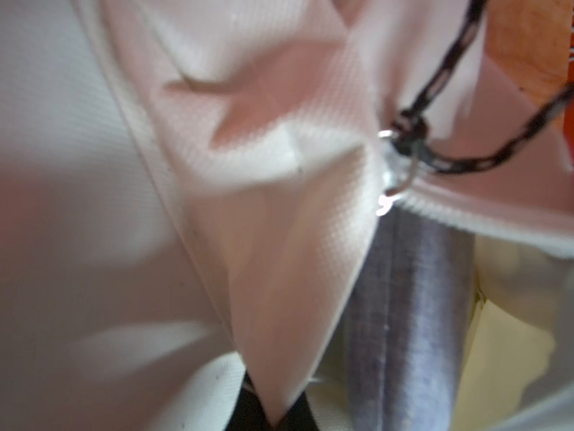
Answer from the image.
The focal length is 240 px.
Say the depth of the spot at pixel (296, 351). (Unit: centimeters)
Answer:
7.6 centimeters
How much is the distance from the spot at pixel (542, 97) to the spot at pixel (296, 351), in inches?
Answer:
21.8 inches
